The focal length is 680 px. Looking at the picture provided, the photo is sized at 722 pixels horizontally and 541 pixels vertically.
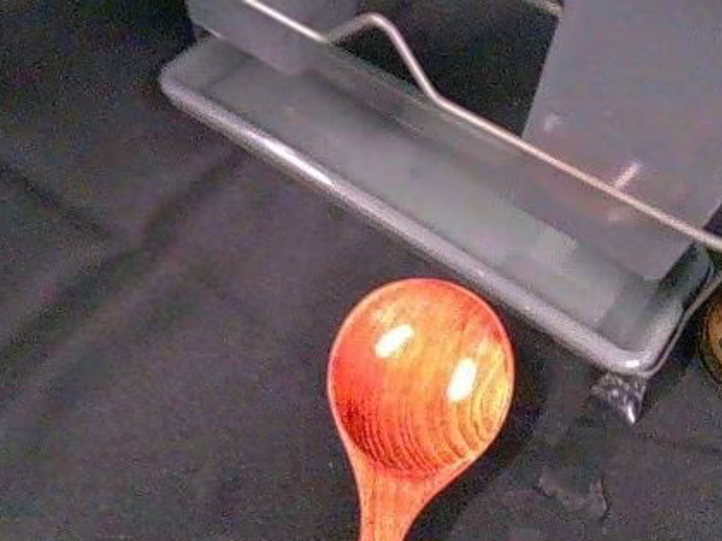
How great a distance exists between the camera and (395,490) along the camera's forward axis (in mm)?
208

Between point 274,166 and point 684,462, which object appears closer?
point 684,462

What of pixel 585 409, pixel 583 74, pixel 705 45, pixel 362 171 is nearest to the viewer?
pixel 705 45

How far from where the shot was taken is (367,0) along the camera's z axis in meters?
0.346

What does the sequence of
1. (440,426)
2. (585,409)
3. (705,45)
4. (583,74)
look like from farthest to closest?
1. (585,409)
2. (440,426)
3. (583,74)
4. (705,45)

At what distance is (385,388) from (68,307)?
13.1 centimetres

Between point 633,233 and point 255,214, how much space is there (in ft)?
0.472

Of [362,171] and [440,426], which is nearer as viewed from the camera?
[440,426]

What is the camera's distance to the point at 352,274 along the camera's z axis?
26.5 cm

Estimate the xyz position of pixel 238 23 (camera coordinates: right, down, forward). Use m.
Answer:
(-0.046, -0.093, 0.256)

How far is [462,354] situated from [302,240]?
8.5cm

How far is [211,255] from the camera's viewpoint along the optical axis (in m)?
0.270

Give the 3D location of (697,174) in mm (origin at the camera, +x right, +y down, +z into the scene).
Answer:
(86, -25, 180)

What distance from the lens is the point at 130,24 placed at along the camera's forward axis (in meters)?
0.334

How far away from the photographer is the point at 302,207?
28.0 cm

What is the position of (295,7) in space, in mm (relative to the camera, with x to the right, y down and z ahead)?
(-23, -92, 241)

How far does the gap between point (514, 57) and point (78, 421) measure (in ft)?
0.827

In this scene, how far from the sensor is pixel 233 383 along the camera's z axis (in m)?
0.246

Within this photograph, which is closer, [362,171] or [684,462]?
[684,462]

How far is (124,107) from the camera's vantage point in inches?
12.10

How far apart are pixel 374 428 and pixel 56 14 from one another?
26.6 centimetres

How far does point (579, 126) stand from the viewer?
194mm

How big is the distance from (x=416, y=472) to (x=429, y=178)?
123mm
